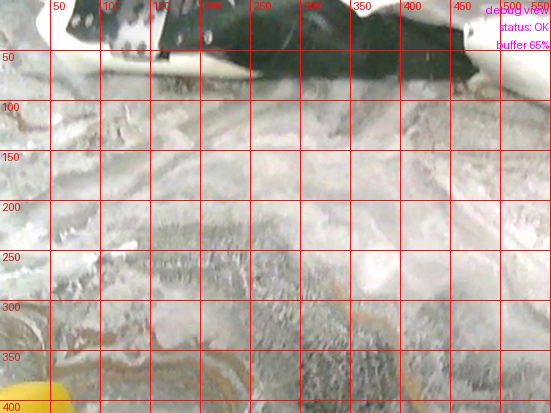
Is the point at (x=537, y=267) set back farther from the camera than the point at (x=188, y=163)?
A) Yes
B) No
B

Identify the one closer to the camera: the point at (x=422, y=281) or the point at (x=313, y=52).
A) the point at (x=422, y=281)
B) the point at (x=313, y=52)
A

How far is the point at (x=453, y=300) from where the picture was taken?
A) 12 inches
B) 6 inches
B

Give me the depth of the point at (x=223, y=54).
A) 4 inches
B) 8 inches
B

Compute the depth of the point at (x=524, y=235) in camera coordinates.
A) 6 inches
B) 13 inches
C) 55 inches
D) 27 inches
A

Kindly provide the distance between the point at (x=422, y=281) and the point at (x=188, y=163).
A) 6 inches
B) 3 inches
B

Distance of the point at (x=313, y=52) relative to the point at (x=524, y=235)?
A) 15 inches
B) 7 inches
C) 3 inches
C

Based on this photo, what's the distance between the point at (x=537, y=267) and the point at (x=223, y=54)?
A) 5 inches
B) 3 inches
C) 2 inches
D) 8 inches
A

